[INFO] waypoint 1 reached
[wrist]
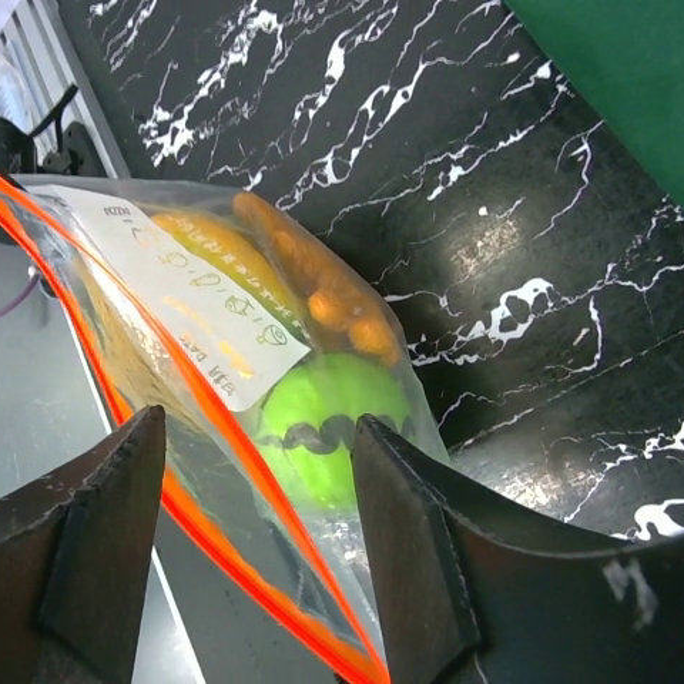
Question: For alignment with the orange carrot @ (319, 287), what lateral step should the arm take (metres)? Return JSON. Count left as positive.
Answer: {"left_m": -0.03}

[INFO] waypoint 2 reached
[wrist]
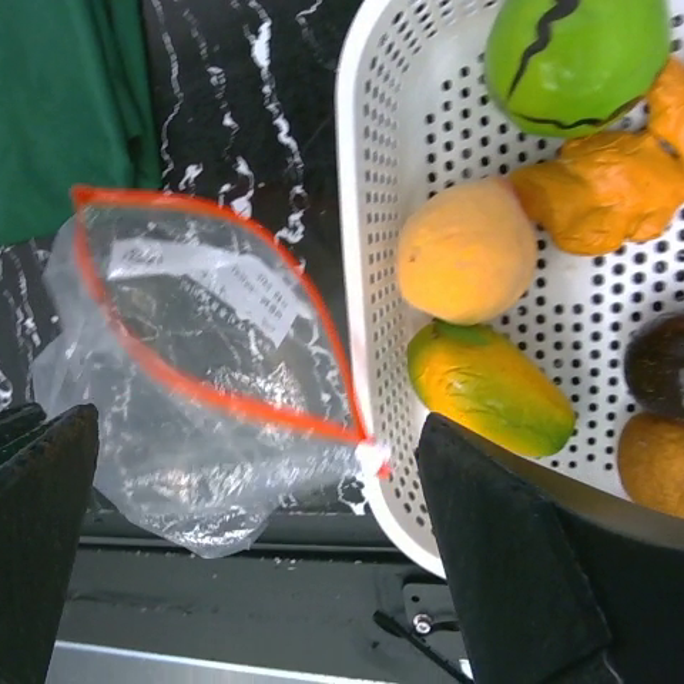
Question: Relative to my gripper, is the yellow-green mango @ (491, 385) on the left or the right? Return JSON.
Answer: {"result": "right"}

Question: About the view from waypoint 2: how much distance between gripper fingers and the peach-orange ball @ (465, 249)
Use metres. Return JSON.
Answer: {"result_m": 0.20}

